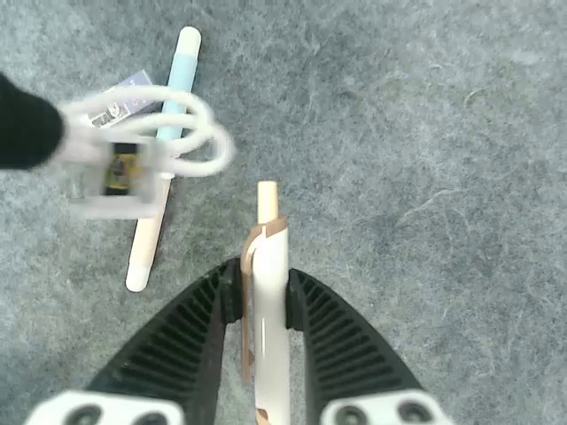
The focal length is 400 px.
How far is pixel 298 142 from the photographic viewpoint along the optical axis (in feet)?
0.742

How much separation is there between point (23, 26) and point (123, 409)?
23.2 centimetres

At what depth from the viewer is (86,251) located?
223 millimetres

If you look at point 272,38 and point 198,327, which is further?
point 272,38

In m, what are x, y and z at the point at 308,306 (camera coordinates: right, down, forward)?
(0.005, 0.027, 0.115)

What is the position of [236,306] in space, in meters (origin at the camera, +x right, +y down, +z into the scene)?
(-0.017, 0.028, 0.121)

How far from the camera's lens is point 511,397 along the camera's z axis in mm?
238

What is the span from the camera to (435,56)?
228mm

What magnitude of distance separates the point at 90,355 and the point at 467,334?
0.711 feet

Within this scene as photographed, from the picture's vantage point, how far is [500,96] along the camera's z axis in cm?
23.1

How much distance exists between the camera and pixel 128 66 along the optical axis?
220mm

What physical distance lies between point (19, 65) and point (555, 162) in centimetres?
30.7

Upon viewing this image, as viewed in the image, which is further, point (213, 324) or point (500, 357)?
point (500, 357)

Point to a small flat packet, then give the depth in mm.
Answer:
(135, 104), 215 mm

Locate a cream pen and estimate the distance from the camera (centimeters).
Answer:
(267, 302), 12.5 centimeters

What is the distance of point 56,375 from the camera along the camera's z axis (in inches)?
8.89

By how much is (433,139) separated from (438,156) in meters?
0.010

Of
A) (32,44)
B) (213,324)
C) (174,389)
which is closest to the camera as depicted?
(174,389)

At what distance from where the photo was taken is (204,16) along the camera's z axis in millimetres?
222
